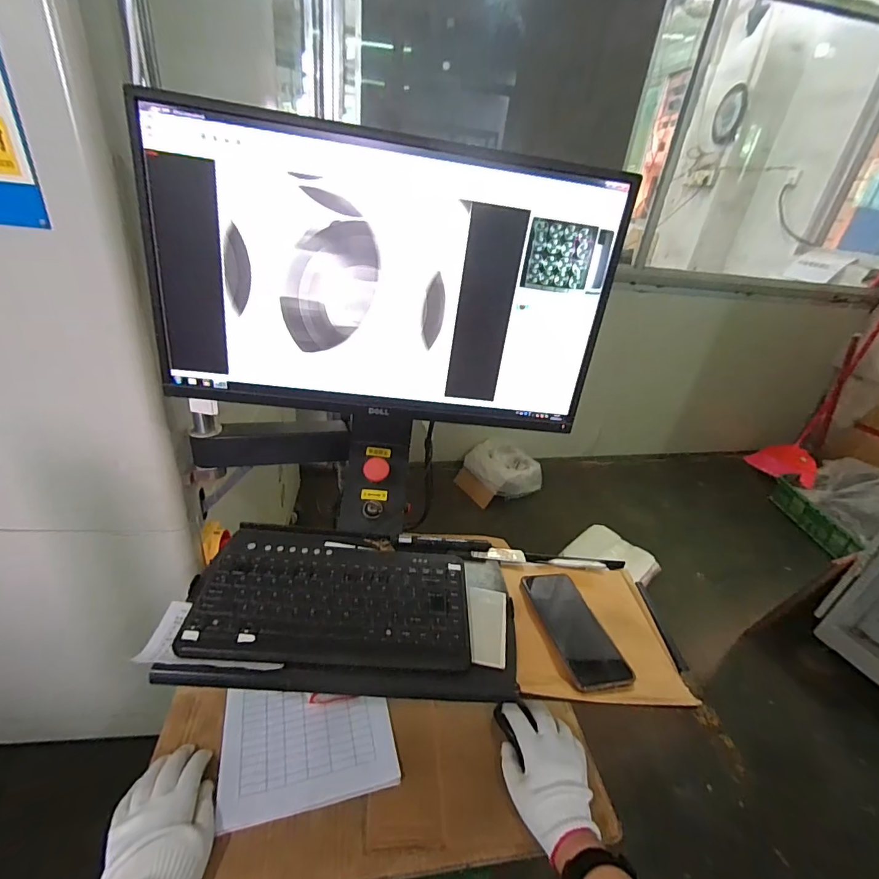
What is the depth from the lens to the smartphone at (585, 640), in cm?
56.7
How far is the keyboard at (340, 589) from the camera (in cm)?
55.6
